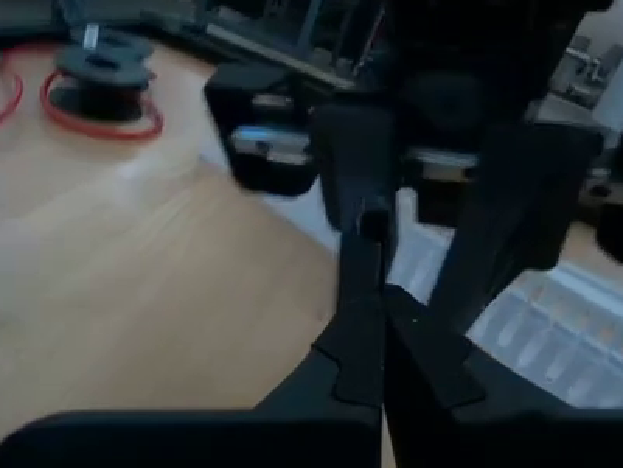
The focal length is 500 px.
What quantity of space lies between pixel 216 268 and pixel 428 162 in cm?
14.7

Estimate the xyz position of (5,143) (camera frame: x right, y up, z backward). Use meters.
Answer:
(-0.183, 0.054, -0.309)

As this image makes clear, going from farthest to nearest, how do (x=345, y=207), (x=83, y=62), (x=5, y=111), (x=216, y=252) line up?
1. (x=83, y=62)
2. (x=5, y=111)
3. (x=216, y=252)
4. (x=345, y=207)

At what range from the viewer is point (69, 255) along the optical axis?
0.246 metres

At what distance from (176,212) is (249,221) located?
45 mm

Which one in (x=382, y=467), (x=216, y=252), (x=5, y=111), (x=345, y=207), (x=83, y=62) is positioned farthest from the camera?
(x=83, y=62)

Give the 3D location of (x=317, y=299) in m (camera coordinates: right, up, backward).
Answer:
(0.004, -0.036, -0.278)

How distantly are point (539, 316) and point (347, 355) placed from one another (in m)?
0.215

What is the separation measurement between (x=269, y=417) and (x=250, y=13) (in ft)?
11.427

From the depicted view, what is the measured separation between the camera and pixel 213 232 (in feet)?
0.987

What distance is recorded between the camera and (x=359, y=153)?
0.531 feet

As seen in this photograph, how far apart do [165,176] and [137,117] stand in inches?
3.51

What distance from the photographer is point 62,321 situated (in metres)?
0.213

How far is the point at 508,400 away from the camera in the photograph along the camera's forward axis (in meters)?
0.059

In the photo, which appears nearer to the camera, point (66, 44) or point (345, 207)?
point (345, 207)

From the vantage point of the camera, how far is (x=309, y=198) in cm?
32.8

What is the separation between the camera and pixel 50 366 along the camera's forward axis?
193 mm

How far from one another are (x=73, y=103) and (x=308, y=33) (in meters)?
2.202

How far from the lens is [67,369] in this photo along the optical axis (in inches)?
7.64

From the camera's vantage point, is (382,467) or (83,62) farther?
(83,62)

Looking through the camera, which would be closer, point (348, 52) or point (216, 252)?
point (216, 252)

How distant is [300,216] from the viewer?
334 millimetres

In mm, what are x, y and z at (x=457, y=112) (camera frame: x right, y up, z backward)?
(50, 41, -167)
